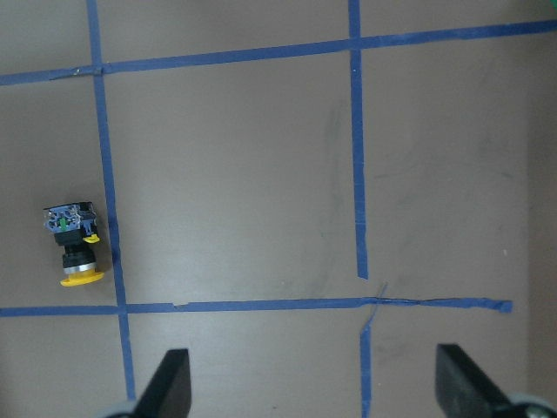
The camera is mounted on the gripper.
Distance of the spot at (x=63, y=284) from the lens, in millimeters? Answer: 381
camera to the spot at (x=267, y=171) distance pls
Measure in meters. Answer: 0.379
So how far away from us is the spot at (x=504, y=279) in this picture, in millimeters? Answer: 370
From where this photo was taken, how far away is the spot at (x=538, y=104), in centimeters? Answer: 34.7
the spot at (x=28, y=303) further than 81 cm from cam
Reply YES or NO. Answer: NO
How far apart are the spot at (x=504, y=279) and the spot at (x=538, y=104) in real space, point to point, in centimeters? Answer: 15.8
